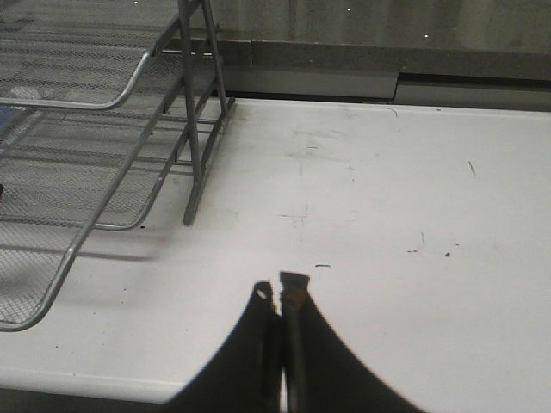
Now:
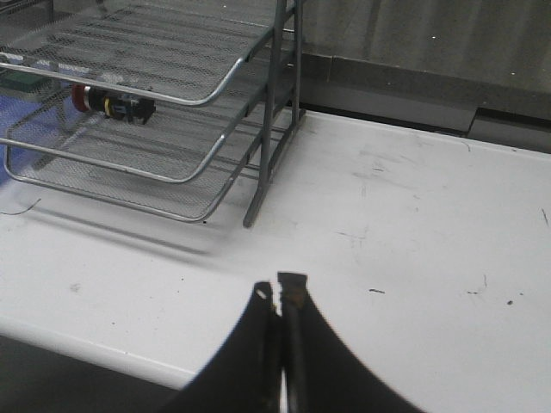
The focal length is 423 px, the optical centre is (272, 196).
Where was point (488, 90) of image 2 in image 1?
[405, 55]
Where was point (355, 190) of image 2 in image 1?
[293, 171]
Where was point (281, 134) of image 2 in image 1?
[211, 126]
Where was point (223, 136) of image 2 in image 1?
[142, 135]
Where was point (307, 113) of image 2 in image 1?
[237, 100]
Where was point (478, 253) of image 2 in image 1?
[414, 213]
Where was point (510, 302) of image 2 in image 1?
[447, 254]
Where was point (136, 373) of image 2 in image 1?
[87, 393]
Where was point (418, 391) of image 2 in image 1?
[371, 355]
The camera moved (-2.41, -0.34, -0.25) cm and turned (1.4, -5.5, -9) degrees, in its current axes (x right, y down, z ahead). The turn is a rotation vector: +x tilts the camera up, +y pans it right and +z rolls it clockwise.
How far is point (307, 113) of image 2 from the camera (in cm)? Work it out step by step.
Same point in image 1: (237, 100)
Lens distortion: small
Without the rotation = (237, 100) rotated by (-1.4, 5.5, 9) degrees = (292, 110)
Shift in x = 292 - 307 = -15 px
Pixels from centre = 292 - 272 = 20 px
Depth = (focal length × move right - pixels from centre × move ahead) / shift = (423 × (-2.41) - 20 × (-0.25)) / (-15) = (-1019.43 - (-5)) / (-15) = -1014.43 / (-15) = 67.6 cm
